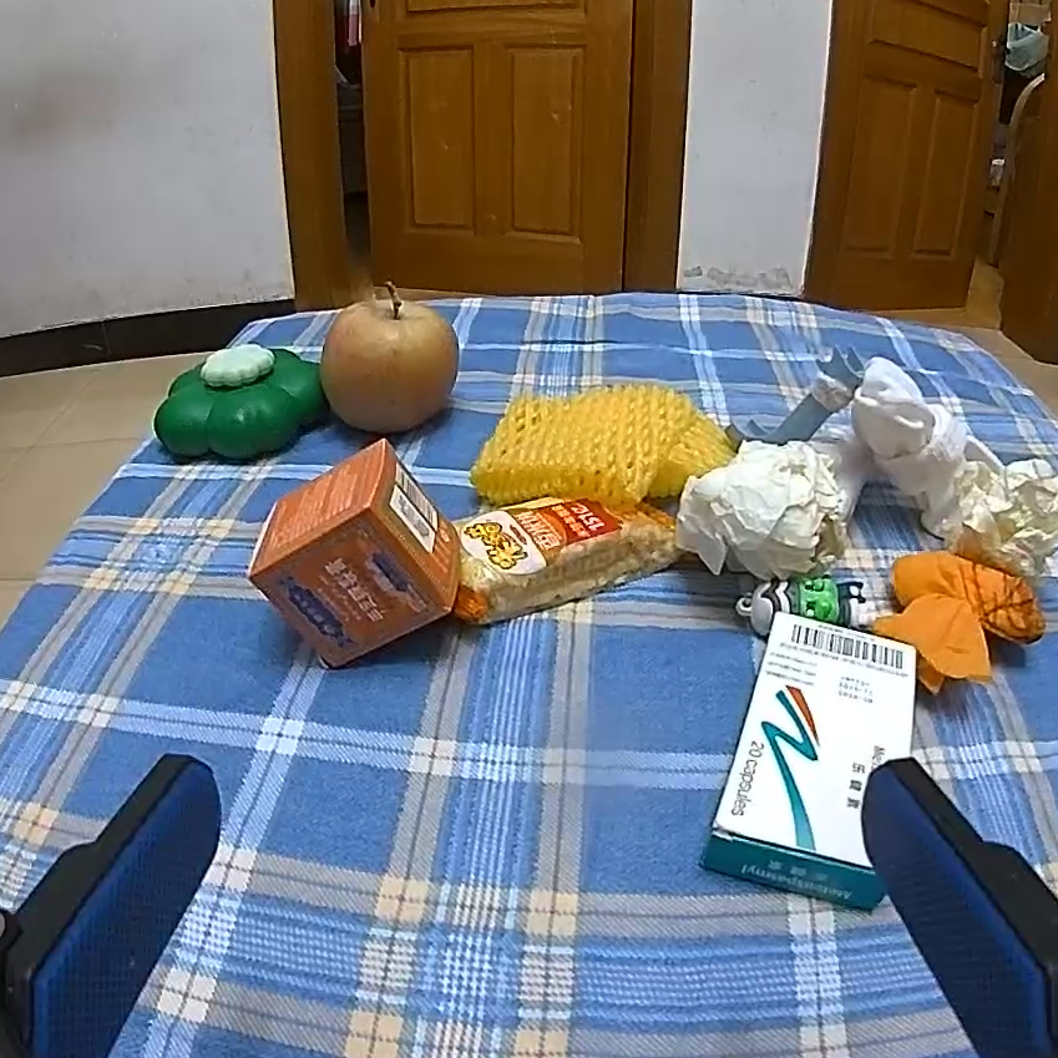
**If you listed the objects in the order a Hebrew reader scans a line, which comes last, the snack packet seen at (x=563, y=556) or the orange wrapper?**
The snack packet

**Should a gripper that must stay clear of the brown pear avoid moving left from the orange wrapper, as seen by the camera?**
Yes

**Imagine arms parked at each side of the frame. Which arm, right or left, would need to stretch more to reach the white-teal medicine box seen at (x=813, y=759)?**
Left

